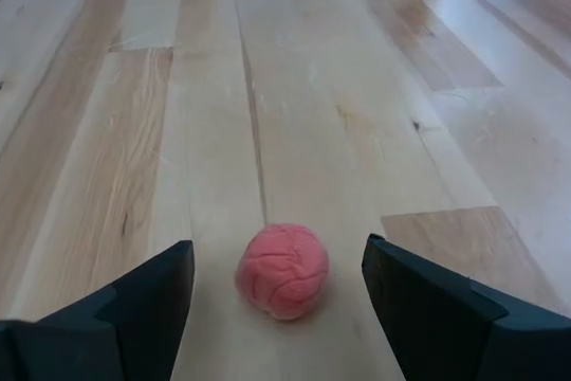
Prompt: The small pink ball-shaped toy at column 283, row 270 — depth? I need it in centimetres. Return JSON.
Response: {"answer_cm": 9.8}

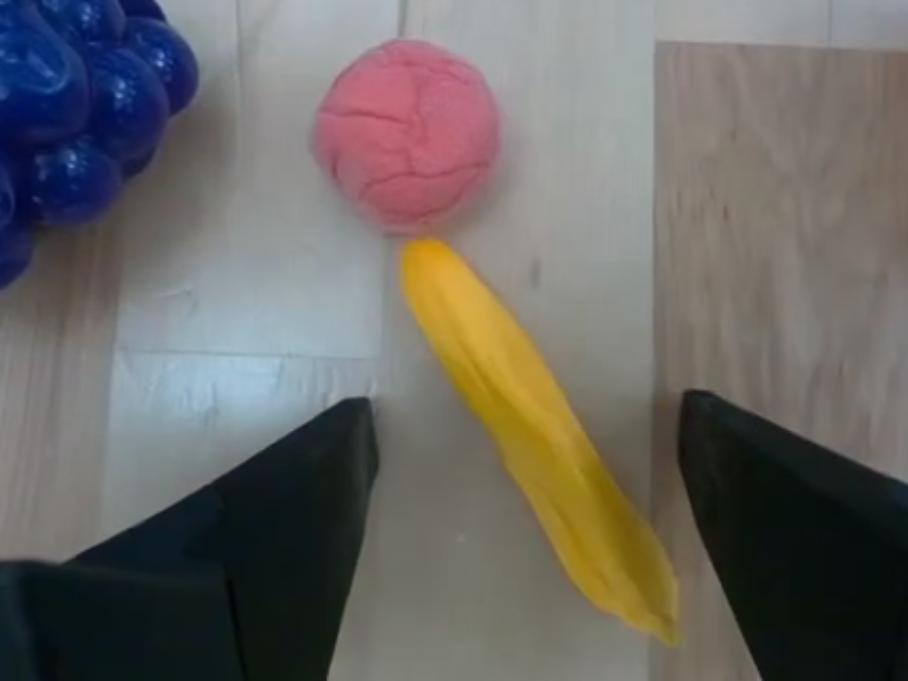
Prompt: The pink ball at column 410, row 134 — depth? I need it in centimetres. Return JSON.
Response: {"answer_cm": 9.1}

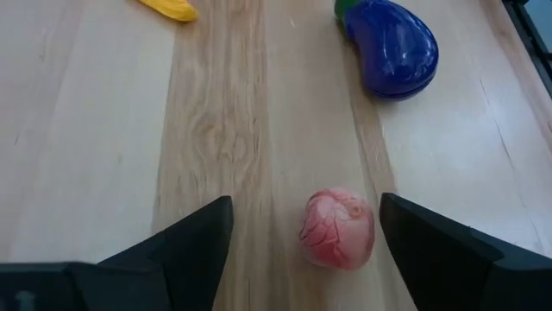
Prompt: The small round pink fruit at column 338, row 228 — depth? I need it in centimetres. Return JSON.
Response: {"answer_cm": 9.8}

